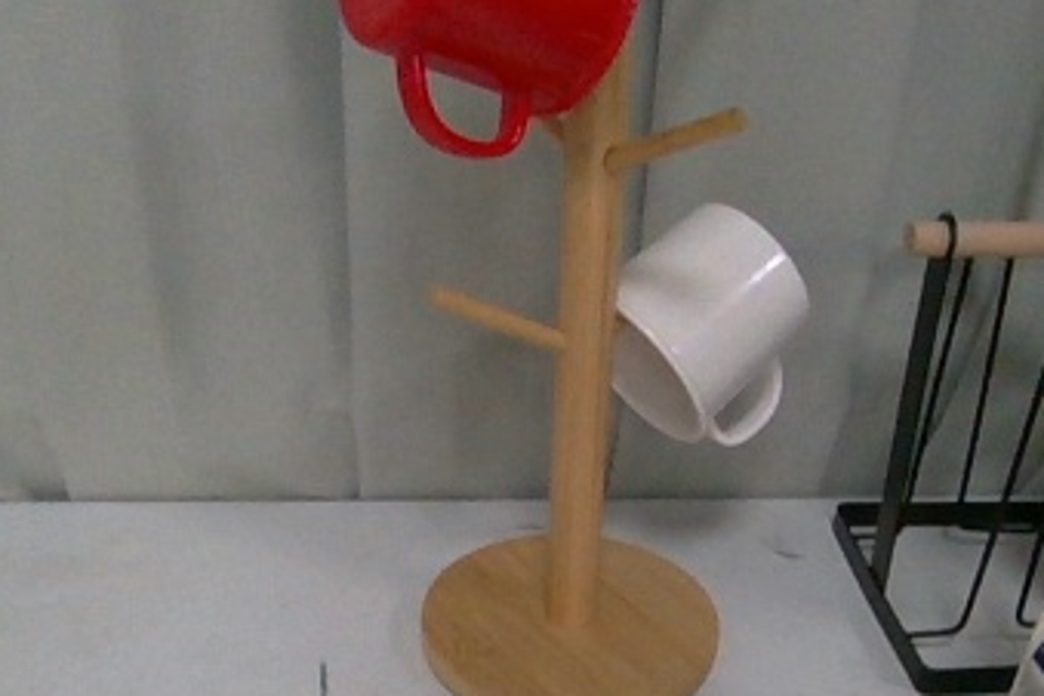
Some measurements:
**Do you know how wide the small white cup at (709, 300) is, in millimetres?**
68

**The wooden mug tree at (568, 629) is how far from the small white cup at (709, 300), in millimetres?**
149

